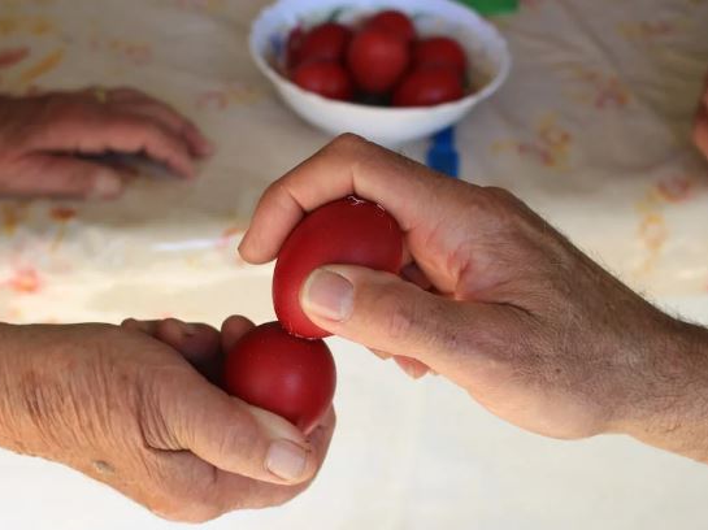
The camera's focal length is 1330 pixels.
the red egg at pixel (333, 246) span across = 2.0 in
